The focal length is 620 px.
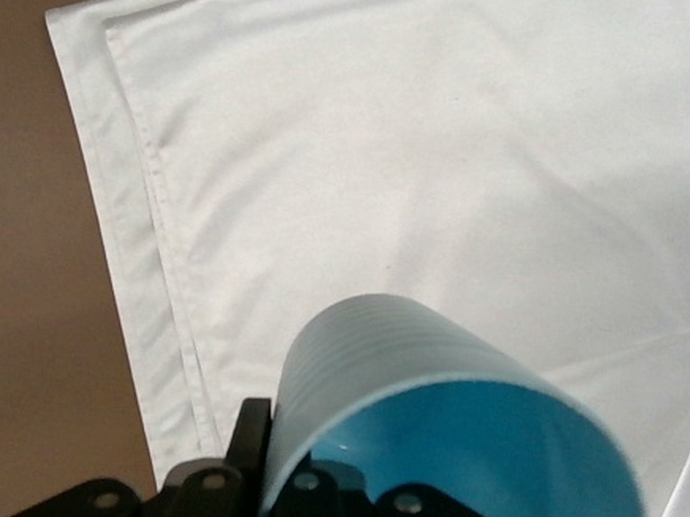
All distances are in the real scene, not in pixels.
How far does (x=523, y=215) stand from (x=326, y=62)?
0.195 m

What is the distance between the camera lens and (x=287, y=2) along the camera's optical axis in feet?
1.463

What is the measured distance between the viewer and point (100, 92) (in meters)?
0.445

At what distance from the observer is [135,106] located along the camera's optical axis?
1.470ft

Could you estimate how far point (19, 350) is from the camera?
1.550ft

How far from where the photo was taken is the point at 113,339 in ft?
1.568

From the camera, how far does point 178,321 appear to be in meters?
0.478

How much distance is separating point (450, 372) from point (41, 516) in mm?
79

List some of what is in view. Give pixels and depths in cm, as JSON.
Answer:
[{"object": "blue cup", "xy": [450, 445], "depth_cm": 19.0}]

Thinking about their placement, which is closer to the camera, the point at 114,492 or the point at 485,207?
the point at 114,492

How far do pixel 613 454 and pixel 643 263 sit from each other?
0.411 m

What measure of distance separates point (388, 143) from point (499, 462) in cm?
32.8

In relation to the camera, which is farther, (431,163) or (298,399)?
(431,163)

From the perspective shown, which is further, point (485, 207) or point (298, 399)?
point (485, 207)

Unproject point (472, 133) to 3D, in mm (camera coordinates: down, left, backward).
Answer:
(-98, -99, -478)

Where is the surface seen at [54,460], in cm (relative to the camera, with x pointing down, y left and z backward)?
(16.3, 23.3, -48.9)

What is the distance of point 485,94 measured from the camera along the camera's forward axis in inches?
18.64

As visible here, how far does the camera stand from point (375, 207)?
47.9 cm
